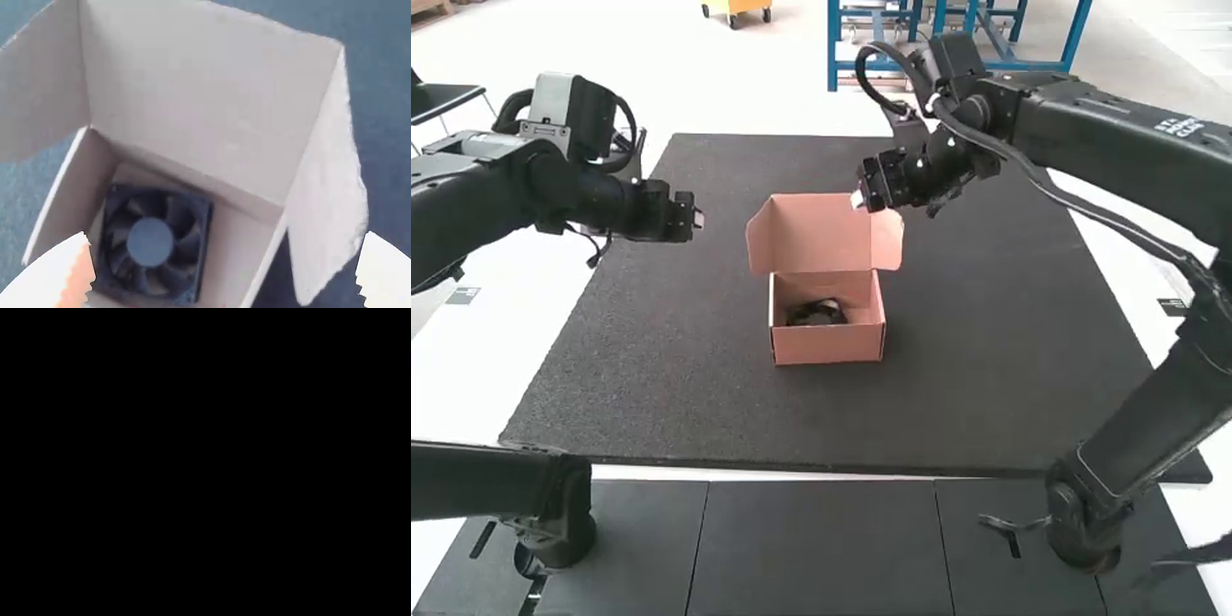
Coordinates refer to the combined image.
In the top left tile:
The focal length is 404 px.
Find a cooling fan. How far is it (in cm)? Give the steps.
Pixel: (153, 243)
Endpoints: (147, 296), (161, 189)
Size in pixels = √((161 − 147)² + (296 − 189)²) = 108 px
True size ≈ 9.5 cm
Distance = focal length × true size / size in pixels = 404 × 9.5 / 108 = 35.5 cm
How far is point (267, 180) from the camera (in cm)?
26.7
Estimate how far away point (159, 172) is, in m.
0.354
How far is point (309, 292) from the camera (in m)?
0.207
